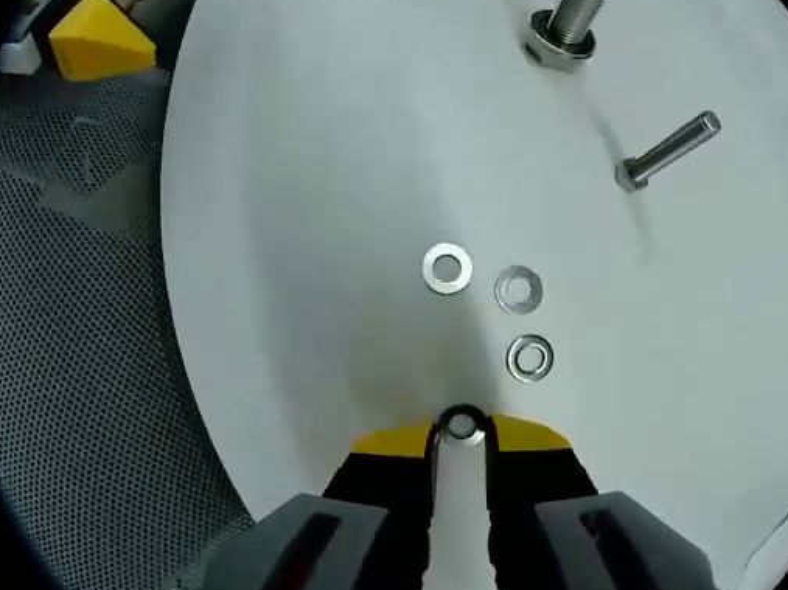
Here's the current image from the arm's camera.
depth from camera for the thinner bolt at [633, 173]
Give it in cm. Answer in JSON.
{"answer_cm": 12.9}
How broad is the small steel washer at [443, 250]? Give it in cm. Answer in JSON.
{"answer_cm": 1.9}
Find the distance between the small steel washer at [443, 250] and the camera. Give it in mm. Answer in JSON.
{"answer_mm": 128}
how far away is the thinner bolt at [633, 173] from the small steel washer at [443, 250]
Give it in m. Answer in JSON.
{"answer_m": 0.096}
